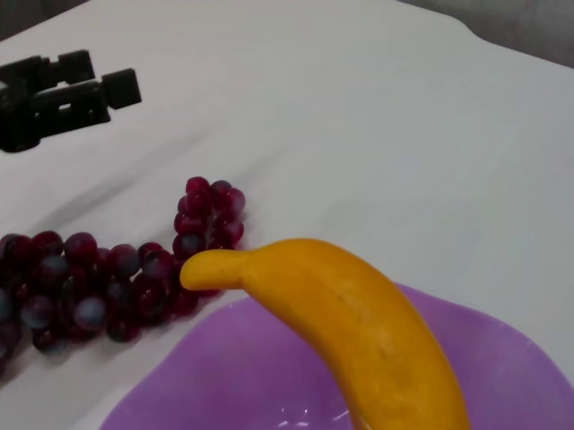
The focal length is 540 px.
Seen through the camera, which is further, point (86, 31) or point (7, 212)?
point (86, 31)

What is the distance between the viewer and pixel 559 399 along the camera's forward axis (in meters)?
0.254

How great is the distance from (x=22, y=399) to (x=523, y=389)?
0.271 meters

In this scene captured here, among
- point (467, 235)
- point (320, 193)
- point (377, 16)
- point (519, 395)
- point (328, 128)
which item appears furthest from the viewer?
point (377, 16)

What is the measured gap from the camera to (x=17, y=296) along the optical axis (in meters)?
0.326

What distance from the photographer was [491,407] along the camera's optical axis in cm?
26.6

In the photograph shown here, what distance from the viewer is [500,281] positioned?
340mm

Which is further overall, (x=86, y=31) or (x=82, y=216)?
(x=86, y=31)

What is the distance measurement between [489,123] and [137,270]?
11.92 inches

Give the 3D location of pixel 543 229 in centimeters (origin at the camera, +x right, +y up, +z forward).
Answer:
(16.8, -0.9, 36.8)

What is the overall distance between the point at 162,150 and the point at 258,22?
0.233 meters

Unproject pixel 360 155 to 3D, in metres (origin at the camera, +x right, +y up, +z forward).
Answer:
(0.054, 0.049, 0.438)

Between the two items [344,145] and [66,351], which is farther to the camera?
[344,145]

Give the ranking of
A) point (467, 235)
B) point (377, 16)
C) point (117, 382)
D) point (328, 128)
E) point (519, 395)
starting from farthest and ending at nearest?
point (377, 16) → point (328, 128) → point (467, 235) → point (117, 382) → point (519, 395)

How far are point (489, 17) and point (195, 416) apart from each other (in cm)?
48.3

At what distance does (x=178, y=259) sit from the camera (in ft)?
1.152

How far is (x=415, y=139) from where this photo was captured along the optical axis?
44.6 centimetres

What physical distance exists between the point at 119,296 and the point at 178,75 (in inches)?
11.60

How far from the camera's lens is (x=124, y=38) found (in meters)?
0.623

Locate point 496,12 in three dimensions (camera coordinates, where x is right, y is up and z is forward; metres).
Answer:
(0.204, 0.204, 0.550)

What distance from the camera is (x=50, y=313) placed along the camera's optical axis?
32.2 cm

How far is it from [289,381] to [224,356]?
0.123ft

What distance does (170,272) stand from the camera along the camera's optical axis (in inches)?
13.20
